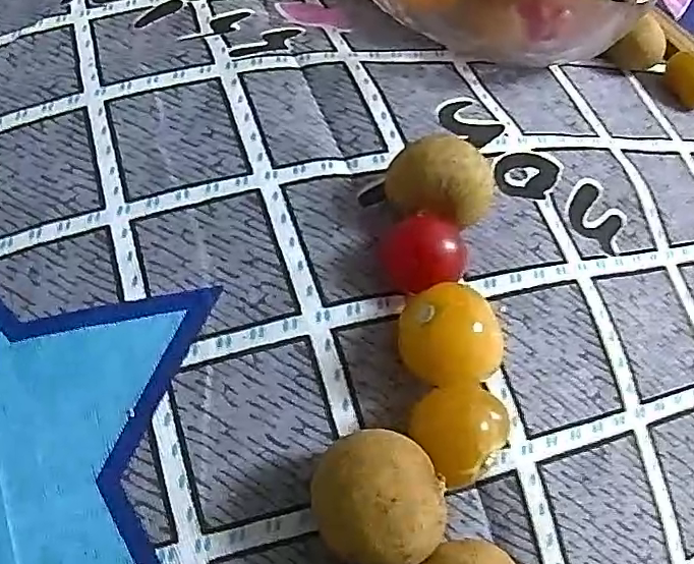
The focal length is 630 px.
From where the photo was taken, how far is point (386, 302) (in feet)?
0.490

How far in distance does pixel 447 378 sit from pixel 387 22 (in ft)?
0.441

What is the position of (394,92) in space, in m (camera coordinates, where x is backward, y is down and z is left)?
(-0.186, -0.058, -0.016)

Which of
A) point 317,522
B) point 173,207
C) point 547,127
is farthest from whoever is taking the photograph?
point 547,127

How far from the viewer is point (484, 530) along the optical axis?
0.425 ft

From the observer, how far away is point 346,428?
0.134 metres

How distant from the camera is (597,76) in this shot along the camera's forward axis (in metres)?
0.216

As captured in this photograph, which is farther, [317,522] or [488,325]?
[488,325]

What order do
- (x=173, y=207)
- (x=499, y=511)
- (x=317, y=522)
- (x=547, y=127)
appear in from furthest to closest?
(x=547, y=127)
(x=173, y=207)
(x=499, y=511)
(x=317, y=522)

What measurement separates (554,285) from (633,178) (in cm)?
6.0

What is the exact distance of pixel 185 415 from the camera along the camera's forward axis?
0.424 ft

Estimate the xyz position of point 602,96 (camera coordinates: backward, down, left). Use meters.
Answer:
(-0.210, -0.072, -0.094)

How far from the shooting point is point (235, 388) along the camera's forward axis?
0.134 m

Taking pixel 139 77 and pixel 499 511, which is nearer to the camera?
pixel 499 511

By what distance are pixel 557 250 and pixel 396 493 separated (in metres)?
0.093

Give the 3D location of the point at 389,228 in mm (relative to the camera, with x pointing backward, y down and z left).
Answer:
(-160, -14, -11)

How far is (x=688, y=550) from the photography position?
13.7 centimetres

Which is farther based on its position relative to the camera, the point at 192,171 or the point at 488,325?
the point at 192,171

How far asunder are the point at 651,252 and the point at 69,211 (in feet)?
0.545

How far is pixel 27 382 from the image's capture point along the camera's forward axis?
12.6cm

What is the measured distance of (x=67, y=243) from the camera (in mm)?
144

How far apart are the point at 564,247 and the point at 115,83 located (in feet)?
0.441
